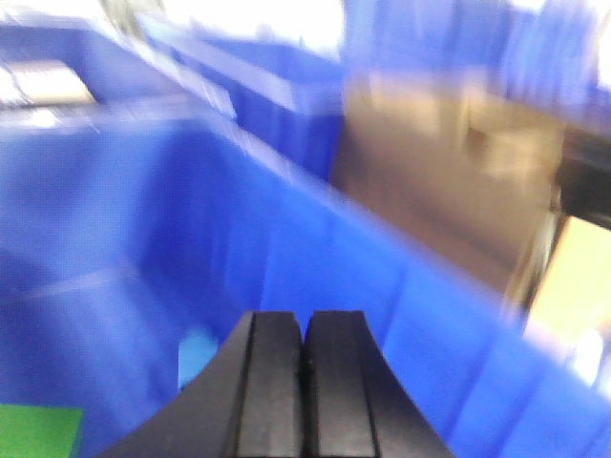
1. Which is nearer in depth, point (253, 165) or point (456, 310)? Reply in plain English.
In this photo, of point (253, 165) and point (456, 310), the one closer to the camera is point (456, 310).
2. How much more distant than point (208, 398) is point (18, 435)? Reply in plain English.
Point (18, 435) is farther from the camera than point (208, 398) by 22.7 centimeters.
3. Taking depth into account, what's the distance between point (18, 435) and point (211, 343)? Reply in plain English.
The 3D distance between point (18, 435) and point (211, 343) comes to 14.7 centimeters.
4. point (419, 350) vs point (222, 145), which is further away
Reply in plain English.
Of point (419, 350) and point (222, 145), the camera is farther from point (222, 145).
5. What's the depth of point (211, 343) in this frame? Reply in plain English.
The photo places point (211, 343) at a depth of 39.9 centimeters.
6. Estimate the true distance between point (208, 398) and point (419, 350). Reply in plain English.
The real-world distance between point (208, 398) and point (419, 350) is approximately 24.0 centimeters.
7. Between point (222, 145) and point (456, 310), how far is it? Reply in plain English.
In the real scene, point (456, 310) and point (222, 145) are separated by 25.0 centimeters, point to point.
